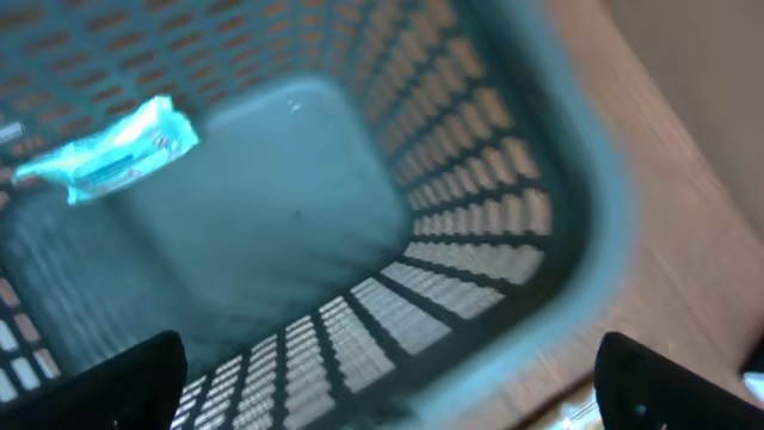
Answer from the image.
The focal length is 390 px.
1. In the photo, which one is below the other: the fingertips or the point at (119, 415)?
The point at (119, 415).
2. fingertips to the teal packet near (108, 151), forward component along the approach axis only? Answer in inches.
Around 9.7 in.
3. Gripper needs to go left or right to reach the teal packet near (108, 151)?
Left.
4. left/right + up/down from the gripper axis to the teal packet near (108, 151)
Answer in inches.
Left: 9.2 in, down: 0.8 in.
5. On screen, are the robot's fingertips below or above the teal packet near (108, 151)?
Below.
